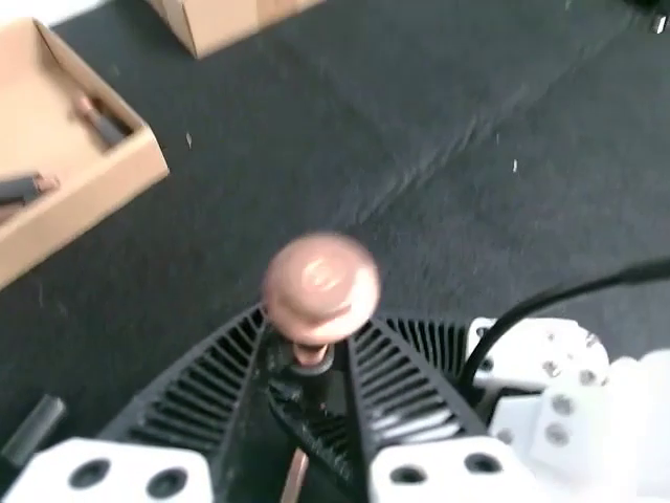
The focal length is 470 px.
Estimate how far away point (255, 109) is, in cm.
37.3
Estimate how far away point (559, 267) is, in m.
0.321
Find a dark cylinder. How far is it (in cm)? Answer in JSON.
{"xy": [30, 431], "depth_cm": 24.9}
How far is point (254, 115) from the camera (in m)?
0.369
